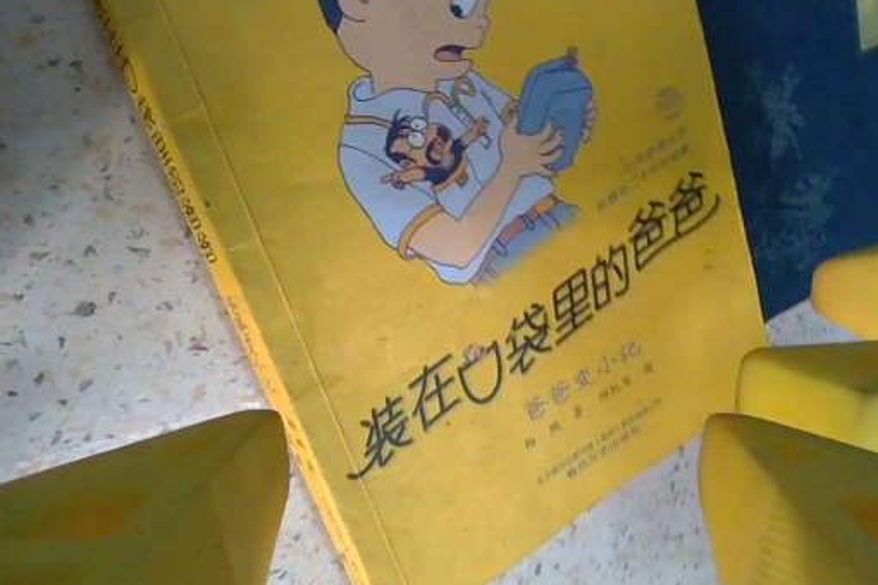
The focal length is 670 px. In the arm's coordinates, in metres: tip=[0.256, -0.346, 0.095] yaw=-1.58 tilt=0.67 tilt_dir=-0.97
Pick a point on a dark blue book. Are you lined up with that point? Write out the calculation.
Dark blue book: pixel (827, 50)
Spot straight below the gripper: (327, 327)
Gap right in the image ~ 0.180 m
Gap up in the image ~ 0.072 m
Image right, in the arm's axes = (cos(yaw), sin(yaw)) = (cos(-1.58), sin(-1.58)) = (-0.009, -1.000)
Image up, in the arm's axes = (-sin(yaw), cos(yaw)) = (1.000, -0.009)
Move = gap right * image right + gap up * image up = 0.180 * (-0.009, -1.000) + 0.072 * (1.000, -0.009) = (0.070, -0.181) m
Target = tip + move = (0.256, -0.346) + (0.070, -0.181) = (0.326, -0.527) m
Distance to move = sqrt(0.070**2 + (-0.181)**2) = 0.194 m
Lined up (within 0.02 m)? 0.194 >= 0.02, so no
